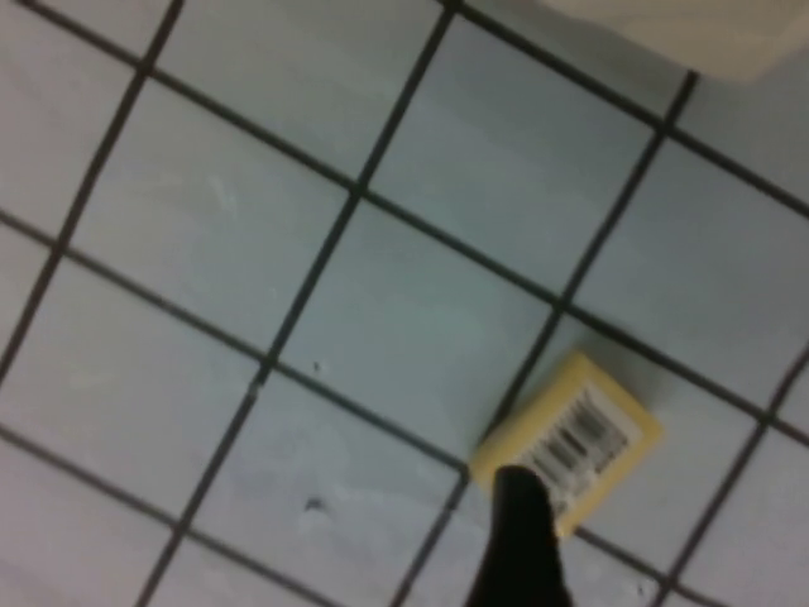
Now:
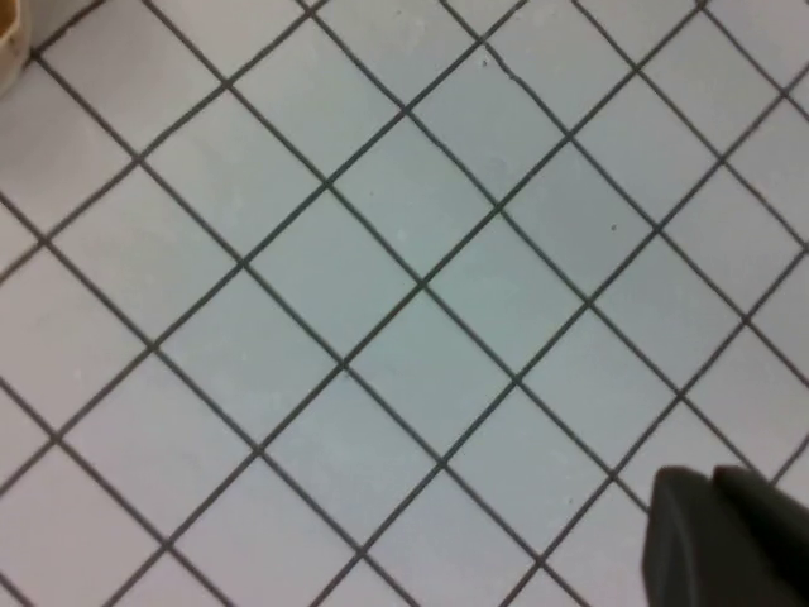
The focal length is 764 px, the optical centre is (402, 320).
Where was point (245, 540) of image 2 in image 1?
out of view
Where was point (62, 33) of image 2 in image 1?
out of view
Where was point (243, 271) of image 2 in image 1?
out of view
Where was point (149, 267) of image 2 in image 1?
out of view
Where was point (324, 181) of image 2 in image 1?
out of view
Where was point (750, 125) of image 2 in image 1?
out of view
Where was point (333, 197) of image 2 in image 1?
out of view
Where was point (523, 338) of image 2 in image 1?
out of view
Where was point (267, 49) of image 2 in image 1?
out of view
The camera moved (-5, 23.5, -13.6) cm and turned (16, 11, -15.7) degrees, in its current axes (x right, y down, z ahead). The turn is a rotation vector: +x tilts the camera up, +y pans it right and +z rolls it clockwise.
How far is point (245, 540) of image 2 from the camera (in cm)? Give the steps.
Same point in image 1: out of view, so can't triangulate
Estimated depth ≈ 28.2 cm
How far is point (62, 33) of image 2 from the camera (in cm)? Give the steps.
Same point in image 1: out of view, so can't triangulate
Estimated depth ≈ 28.7 cm
